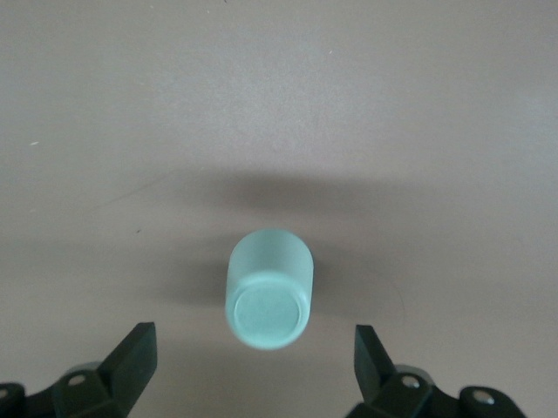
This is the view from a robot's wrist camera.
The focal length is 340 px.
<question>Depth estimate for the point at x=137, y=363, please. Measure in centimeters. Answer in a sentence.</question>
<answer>From the lens, the point at x=137, y=363 is about 12.9 cm away.</answer>
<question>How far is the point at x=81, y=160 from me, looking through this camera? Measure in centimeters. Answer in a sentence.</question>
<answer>Looking through the camera, the point at x=81, y=160 is about 28.2 cm away.</answer>
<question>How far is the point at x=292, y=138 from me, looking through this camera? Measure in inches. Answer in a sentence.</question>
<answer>From the viewpoint of this photo, the point at x=292, y=138 is 11.0 in away.</answer>
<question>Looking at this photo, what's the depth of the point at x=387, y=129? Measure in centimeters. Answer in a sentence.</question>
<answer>The z-distance from the camera to the point at x=387, y=129 is 28.0 cm.</answer>
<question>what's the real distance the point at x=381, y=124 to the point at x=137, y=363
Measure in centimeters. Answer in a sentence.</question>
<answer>distance from the point at x=381, y=124 to the point at x=137, y=363 is roughly 24.3 cm</answer>
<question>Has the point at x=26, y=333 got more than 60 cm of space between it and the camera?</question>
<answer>nope</answer>
